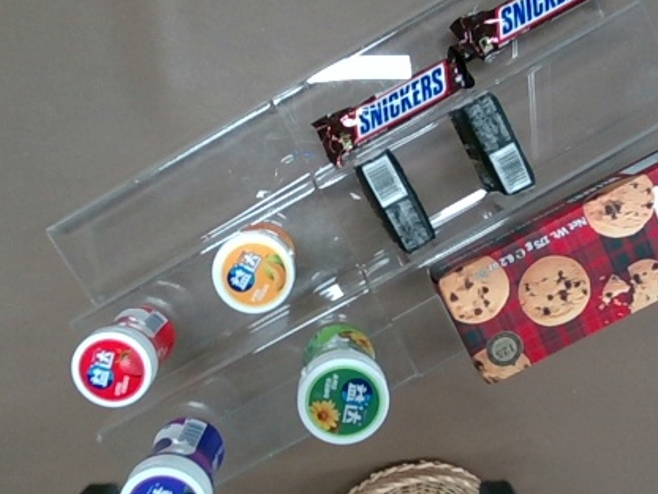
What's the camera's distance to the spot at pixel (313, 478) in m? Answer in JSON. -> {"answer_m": 0.608}
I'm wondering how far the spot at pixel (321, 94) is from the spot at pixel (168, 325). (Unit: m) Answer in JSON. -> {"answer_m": 0.238}
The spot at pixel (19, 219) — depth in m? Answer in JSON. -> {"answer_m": 0.577}
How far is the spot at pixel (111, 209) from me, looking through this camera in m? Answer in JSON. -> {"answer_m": 0.570}
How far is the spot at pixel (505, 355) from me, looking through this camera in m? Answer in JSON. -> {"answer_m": 0.426}
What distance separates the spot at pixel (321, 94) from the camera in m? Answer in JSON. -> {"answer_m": 0.558}
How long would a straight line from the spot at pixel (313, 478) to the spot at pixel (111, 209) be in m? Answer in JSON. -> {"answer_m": 0.319}
